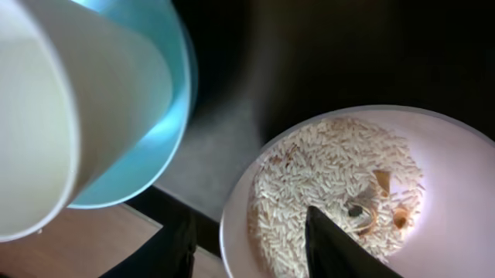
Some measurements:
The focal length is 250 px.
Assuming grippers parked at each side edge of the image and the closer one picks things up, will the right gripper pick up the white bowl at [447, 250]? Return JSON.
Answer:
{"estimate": "yes"}
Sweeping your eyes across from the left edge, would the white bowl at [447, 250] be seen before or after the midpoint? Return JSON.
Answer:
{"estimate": "after"}
